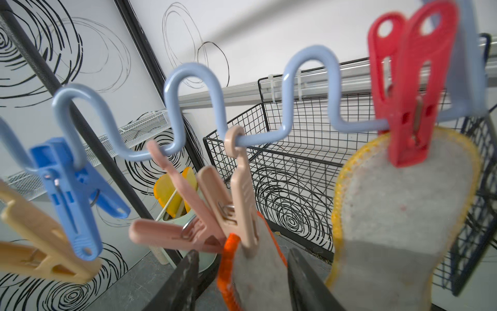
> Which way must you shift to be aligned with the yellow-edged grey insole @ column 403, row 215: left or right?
Right
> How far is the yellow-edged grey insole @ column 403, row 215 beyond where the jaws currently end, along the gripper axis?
~0.9 centimetres
